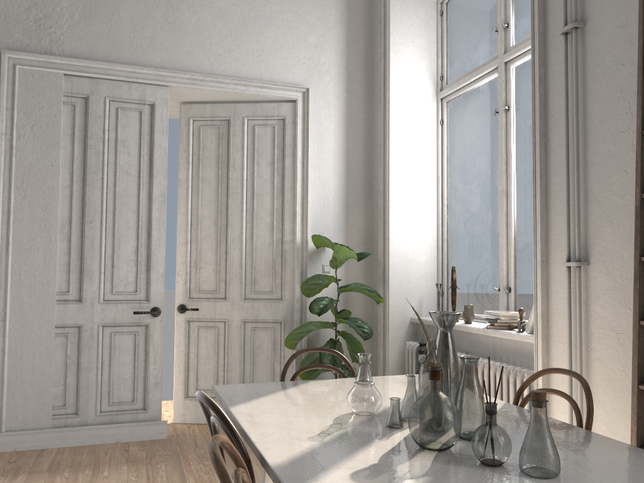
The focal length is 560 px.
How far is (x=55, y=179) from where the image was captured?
4223 mm

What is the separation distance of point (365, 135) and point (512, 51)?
1527 millimetres

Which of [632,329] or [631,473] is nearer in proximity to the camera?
[631,473]

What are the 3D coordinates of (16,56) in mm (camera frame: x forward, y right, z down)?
(4151, -2277, -1414)

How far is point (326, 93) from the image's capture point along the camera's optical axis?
16.3 feet

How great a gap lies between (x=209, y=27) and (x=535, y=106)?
9.43 ft

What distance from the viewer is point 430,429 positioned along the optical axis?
62.7 inches

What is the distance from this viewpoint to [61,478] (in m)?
3.51

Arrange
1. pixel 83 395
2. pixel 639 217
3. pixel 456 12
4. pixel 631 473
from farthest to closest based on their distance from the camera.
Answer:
pixel 456 12, pixel 83 395, pixel 639 217, pixel 631 473

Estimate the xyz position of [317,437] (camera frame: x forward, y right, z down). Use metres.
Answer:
(1.76, -0.01, 0.60)

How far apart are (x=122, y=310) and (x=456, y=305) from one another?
268cm

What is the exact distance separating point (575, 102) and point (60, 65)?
12.0 feet

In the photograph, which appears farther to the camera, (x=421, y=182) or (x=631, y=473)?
(x=421, y=182)

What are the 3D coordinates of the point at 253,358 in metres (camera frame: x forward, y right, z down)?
(4.82, -0.59, 0.97)

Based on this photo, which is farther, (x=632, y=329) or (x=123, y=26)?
(x=123, y=26)

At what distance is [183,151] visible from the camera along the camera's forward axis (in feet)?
16.2

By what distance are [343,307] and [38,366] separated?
96.2 inches

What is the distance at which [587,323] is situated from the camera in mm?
2637

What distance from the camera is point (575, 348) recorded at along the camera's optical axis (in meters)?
2.71

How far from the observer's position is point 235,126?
4.91 meters

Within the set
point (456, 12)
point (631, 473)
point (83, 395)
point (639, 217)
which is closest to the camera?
point (631, 473)

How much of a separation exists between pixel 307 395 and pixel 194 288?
2737 millimetres

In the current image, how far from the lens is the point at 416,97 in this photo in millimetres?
4843
